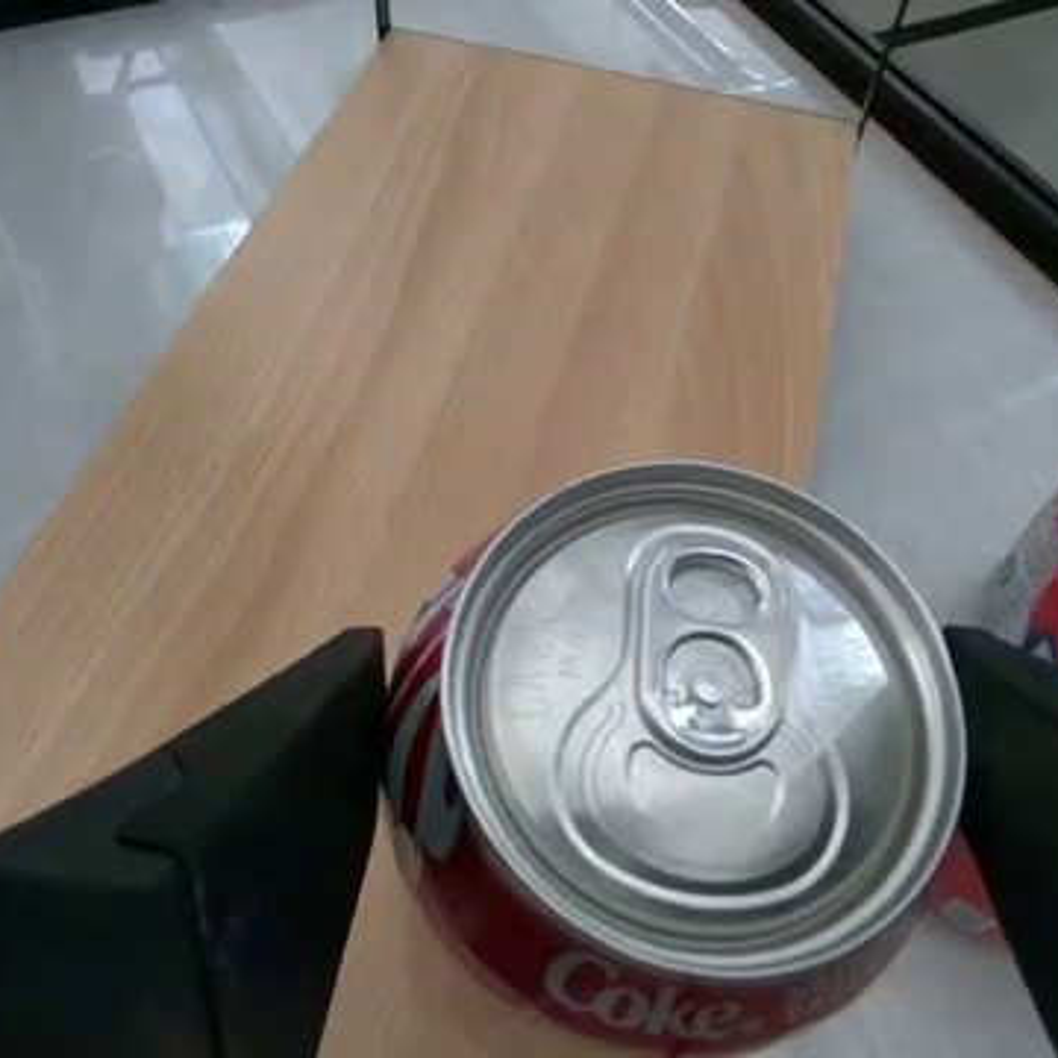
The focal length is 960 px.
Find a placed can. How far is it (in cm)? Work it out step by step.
Position in the image: (677, 768)
Edge pixels: (400, 650), (936, 860)
Size in pixels = √((936 - 400)² + (860 - 650)²) = 576 px
Actual size ≈ 5.5 cm
Distance = focal length · actual size / size in pixels = 960 · 5.5 / 576 = 9.2 cm
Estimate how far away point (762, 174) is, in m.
0.357
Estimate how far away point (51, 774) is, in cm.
21.4
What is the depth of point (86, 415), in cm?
32.6
